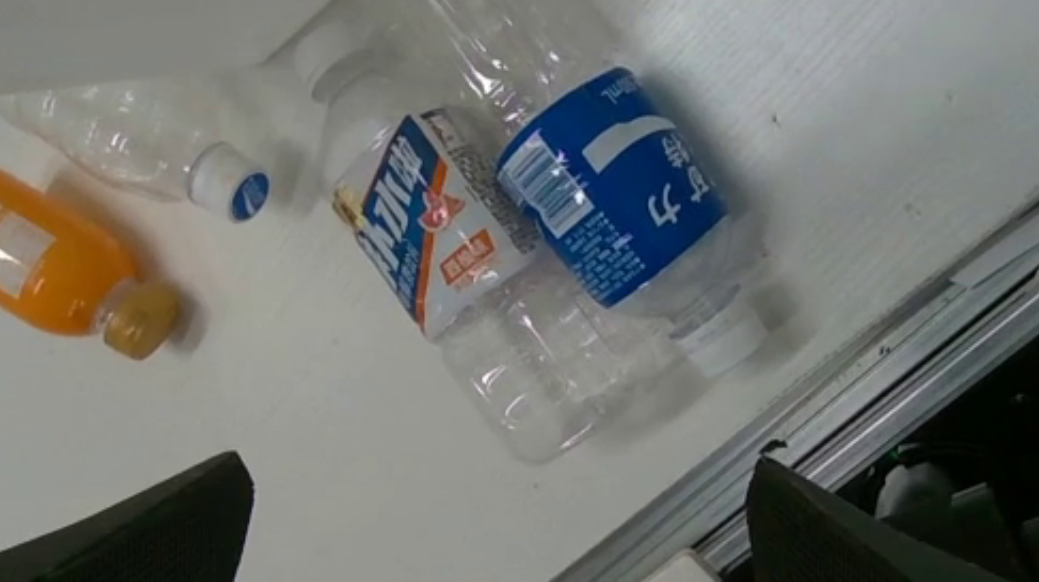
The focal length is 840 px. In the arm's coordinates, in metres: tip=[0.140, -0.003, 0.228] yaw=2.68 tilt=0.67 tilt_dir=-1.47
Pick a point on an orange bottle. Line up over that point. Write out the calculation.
Orange bottle: pixel (30, 259)
Spot straight below the gripper: (716, 263)
Gap right in the picture ≈ -0.337 m
Gap up in the picture ≈ -0.019 m
Picture right, in the arm's axes = (cos(yaw), sin(yaw)) = (cos(2.68), sin(2.68)) = (-0.895, 0.445)
Picture up, in the arm's axes = (-sin(yaw), cos(yaw)) = (-0.445, -0.895)
Move = gap right × picture right + gap up × picture up = -0.337 × (-0.895, 0.445) + (-0.019) × (-0.445, -0.895) = (0.310, -0.133) m
New position = tip + move = (0.140, -0.003) + (0.310, -0.133) = (0.450, -0.136) m
Distance to move = √(0.310² + (-0.133)²) = 0.337 m
Already lined up (within 0.02 m)? 0.337 ≥ 0.02, so no
